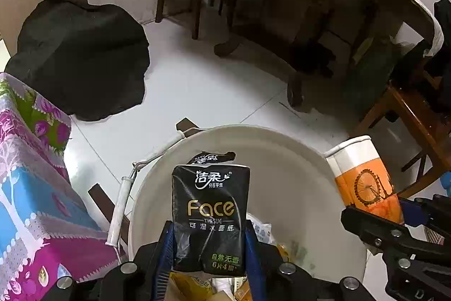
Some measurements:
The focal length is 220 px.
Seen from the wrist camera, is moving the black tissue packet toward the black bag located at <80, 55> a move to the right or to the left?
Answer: left
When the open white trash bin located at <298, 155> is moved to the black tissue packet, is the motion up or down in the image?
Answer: down
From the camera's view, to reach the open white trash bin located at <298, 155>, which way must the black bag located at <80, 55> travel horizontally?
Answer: right
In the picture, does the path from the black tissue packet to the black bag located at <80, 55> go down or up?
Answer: up
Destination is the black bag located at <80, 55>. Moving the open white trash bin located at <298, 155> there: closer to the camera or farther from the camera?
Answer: farther
